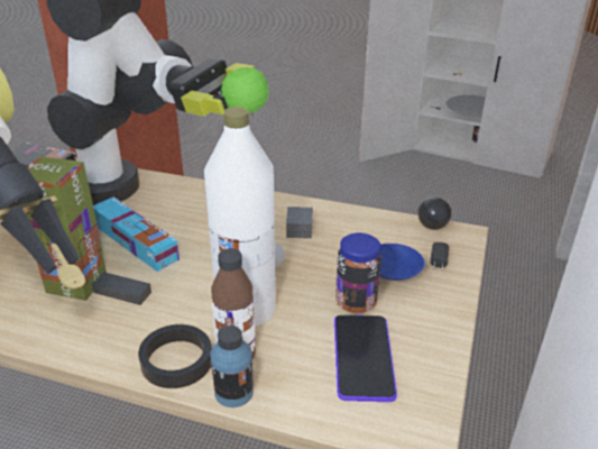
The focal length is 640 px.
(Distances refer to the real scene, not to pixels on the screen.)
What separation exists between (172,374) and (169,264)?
263 mm

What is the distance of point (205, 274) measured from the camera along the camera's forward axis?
1015 mm

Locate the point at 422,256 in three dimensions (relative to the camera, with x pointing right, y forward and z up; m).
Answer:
(0.194, 1.026, -0.051)

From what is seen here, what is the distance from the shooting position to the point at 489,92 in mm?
2734

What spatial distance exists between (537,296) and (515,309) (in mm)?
110

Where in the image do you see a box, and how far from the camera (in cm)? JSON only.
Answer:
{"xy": [137, 234], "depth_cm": 103.3}

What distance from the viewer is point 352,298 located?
92.0 cm

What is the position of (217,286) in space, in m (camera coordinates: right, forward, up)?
(-0.101, 0.791, -0.077)

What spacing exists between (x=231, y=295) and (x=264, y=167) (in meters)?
0.163

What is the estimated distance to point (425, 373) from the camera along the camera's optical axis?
2.780 ft

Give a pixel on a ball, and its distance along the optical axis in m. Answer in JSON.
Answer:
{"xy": [434, 213], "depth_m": 1.088}

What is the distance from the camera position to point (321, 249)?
1.074 metres

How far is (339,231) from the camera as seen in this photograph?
3.668 feet

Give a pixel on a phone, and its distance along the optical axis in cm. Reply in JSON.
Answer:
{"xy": [364, 359], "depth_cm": 85.4}

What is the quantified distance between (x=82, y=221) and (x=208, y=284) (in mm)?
212

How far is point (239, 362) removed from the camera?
2.482ft

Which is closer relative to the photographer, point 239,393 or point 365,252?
point 239,393

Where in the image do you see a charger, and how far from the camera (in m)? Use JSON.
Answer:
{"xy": [439, 255], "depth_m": 1.029}

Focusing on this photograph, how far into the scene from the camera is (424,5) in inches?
104.92
